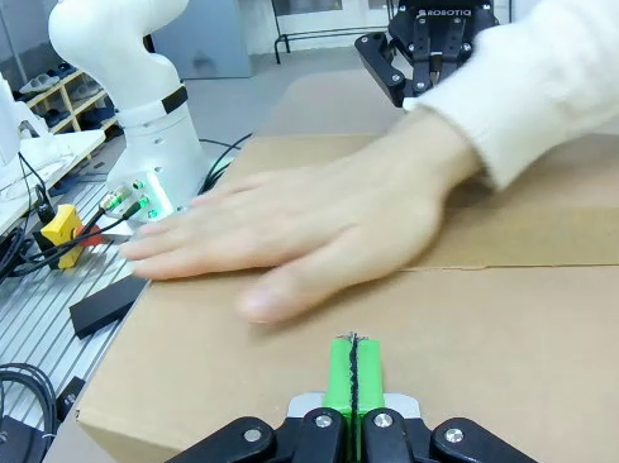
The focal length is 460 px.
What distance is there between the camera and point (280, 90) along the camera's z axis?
3338 mm

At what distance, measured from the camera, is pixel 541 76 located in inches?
8.12

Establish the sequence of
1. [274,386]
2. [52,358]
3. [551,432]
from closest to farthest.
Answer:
1. [551,432]
2. [274,386]
3. [52,358]

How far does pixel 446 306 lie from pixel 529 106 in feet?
0.369

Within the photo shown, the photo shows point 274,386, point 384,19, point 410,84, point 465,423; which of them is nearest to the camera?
point 465,423

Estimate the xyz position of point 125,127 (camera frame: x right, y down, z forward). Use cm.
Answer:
(-27.9, -15.8, 64.8)

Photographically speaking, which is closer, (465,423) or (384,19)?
(465,423)

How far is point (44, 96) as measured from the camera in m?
2.516

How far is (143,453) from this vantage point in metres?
0.164

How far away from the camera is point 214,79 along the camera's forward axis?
3.910 m

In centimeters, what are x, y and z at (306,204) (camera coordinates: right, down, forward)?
(-0.1, -1.3, 21.3)

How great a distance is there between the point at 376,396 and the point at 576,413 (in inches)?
3.05

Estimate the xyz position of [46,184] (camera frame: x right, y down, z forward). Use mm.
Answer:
(-529, -96, 815)

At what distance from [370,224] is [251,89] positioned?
349.5 centimetres

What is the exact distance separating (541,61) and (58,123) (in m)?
3.105

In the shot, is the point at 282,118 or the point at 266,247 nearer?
the point at 266,247

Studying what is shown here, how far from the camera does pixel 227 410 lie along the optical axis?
6.29 inches

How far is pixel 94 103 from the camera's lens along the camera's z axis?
314.2cm

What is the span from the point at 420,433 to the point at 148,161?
65.6cm

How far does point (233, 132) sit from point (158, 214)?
2.217m

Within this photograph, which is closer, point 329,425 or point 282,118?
point 329,425

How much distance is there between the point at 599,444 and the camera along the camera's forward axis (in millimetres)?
120

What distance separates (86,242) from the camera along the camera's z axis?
68.6 centimetres
